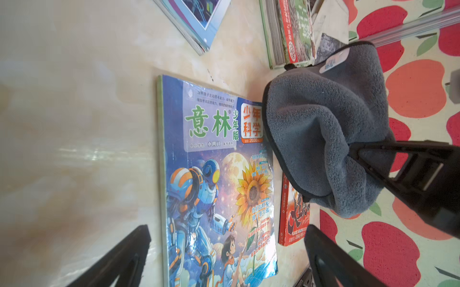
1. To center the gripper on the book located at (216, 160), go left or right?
Left
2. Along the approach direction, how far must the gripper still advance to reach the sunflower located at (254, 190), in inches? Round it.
5 in
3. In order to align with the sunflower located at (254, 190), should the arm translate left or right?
Right
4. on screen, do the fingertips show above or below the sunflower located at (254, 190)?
Below
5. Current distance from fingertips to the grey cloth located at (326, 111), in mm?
162 mm
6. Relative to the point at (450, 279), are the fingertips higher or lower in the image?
Higher
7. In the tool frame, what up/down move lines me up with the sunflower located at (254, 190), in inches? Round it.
Down by 3 in
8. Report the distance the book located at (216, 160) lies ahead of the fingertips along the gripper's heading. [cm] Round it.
9 cm
